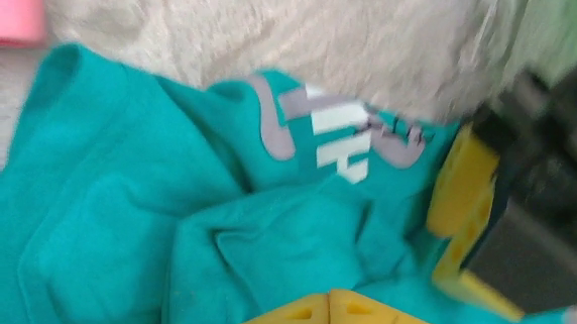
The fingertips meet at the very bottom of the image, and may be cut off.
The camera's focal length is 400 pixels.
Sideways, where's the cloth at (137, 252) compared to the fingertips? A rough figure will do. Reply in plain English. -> 6 centimetres to the left, approximately.
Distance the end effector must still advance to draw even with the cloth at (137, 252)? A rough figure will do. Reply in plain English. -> 4 centimetres more.
